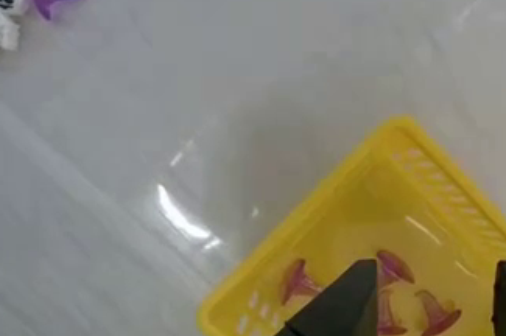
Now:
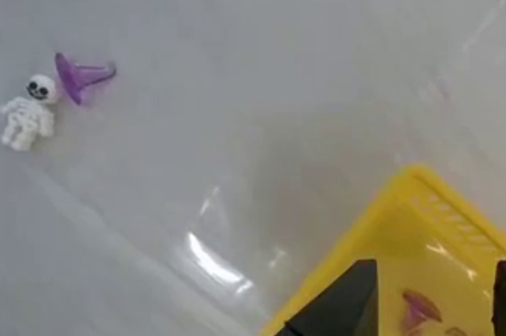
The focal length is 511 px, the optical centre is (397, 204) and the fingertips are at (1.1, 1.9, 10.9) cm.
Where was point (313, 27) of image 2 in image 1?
out of view
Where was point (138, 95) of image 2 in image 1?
[113, 17]
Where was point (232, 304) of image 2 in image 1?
[200, 260]
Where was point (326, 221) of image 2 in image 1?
[302, 176]
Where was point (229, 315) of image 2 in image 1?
[196, 271]
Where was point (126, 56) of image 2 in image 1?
out of view
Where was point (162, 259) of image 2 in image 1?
[130, 209]
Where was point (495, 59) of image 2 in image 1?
[496, 25]
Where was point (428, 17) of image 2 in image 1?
out of view
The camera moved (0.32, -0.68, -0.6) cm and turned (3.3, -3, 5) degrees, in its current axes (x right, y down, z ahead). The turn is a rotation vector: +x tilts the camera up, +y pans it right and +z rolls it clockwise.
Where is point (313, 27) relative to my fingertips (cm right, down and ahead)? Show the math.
Same point in image 1: out of view, so can't triangulate
Estimated depth ≈ 24.7 cm
Right of the camera = (x - centre x) × depth / focal length = (313 - 397) × 24.7 / 511 = -4.1 cm
Down from the camera = (y - centre y) × depth / focal length = (27 - 204) × 24.7 / 511 = -8.6 cm
Offset = (right, down, depth) - fingertips = (-4.1, -8.6, 24.7) - (1.1, 1.9, 10.9) = (-5.2, -10.5, 13.8) cm
Would the fingertips close on that exact spot? no
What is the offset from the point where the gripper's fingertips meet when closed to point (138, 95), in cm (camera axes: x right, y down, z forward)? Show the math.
Same point in image 1: (113, 17)
Lens distortion: small
Corrected for the turn = (113, 17) rotated by (-3.3, 3, -5) degrees = (138, 77)
Disparity in y = 77 - 95 = -18 px
Pixels from centre = 77 - 204 = -127 px
Depth = (focal length × move down - pixels from centre × move ahead) / disparity = (511 × (-0.68) - (-127) × (-0.6)) / (-18) = (-347.48 - 76.2) / (-18) = -423.68 / (-18) = 23.5 cm
Right of the camera = (x - centre x) × depth / focal length = (138 - 397) × 23.5 / 511 = -11.9 cm
Down from the camera = (y - centre y) × depth / focal length = (95 - 204) × 23.5 / 511 = -5.0 cm
Offset = (right, down, depth) - fingertips = (-11.9, -5.0, 23.5) - (1.1, 1.9, 10.9) = (-13.0, -6.9, 12.6) cm
Would the fingertips close on that exact spot? no
